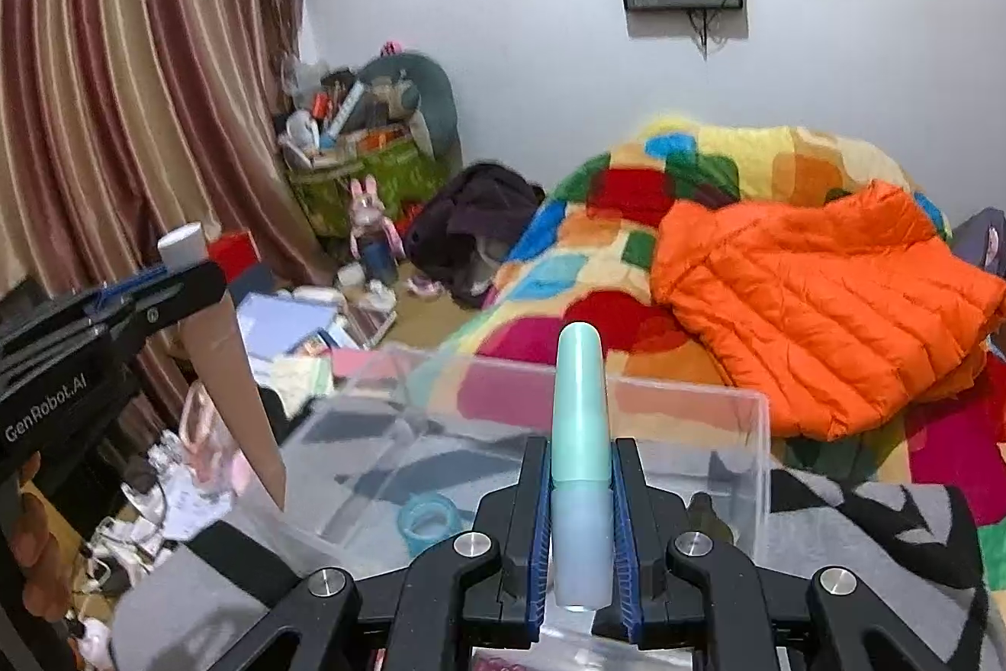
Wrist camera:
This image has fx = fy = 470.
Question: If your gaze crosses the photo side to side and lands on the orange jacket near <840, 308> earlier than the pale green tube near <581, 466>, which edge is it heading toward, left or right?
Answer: left

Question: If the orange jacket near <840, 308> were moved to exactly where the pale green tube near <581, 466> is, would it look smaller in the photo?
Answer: no

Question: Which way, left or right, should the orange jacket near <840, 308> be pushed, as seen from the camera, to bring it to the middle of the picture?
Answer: left

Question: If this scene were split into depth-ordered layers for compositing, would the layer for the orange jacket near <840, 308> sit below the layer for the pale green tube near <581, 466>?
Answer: yes

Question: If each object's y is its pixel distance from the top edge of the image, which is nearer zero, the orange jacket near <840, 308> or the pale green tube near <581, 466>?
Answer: the orange jacket

